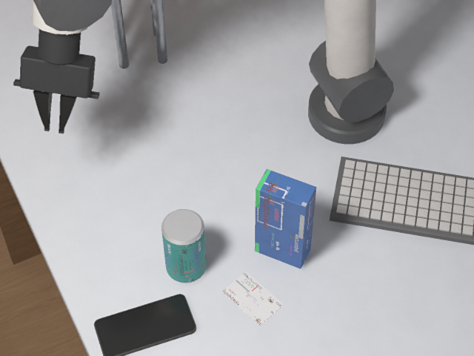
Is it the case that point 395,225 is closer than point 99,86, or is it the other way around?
point 395,225

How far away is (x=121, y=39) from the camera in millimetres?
1909

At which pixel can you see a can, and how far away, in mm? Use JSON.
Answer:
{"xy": [184, 245], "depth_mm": 1606}

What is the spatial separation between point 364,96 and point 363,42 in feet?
0.39

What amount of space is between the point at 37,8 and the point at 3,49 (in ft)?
1.97

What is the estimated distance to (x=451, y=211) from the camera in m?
1.76

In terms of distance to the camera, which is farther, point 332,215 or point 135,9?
point 135,9

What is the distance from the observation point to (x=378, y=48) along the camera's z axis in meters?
2.00

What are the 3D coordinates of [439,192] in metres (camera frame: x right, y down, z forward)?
(0.342, 0.024, 1.785)

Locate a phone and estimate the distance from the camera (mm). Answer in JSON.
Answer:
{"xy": [145, 326], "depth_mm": 1645}

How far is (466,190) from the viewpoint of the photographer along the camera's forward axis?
1.79 meters

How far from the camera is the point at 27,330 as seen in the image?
2.71 m

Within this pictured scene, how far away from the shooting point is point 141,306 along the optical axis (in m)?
1.67

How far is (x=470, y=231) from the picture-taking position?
5.696 ft

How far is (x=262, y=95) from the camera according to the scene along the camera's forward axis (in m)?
1.93

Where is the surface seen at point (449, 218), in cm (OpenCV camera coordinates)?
(35.1, 6.7, 175.1)

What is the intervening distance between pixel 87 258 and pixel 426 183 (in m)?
0.58

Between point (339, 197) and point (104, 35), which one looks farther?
point (104, 35)

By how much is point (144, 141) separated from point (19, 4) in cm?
43.1
